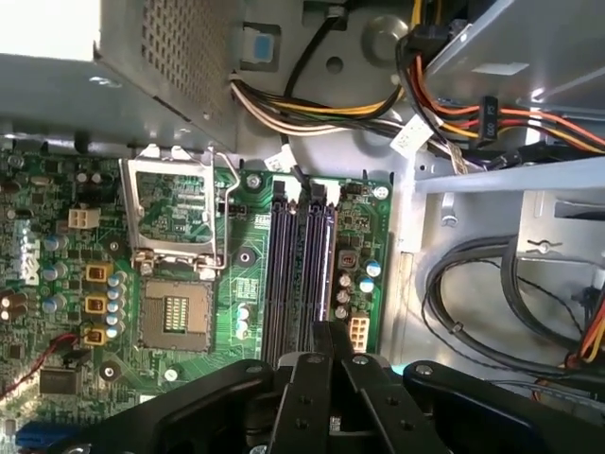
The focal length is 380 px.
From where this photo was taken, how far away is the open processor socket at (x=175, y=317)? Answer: 8.4 inches, roughly.
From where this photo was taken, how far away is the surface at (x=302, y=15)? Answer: 8.3 inches, roughly.
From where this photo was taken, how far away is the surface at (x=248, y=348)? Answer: 8.6 inches, roughly.
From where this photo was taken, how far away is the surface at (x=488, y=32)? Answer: 4.8 inches, roughly.
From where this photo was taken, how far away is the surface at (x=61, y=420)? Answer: 8.6 inches, roughly.
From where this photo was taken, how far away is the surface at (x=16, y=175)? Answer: 8.1 inches, roughly.
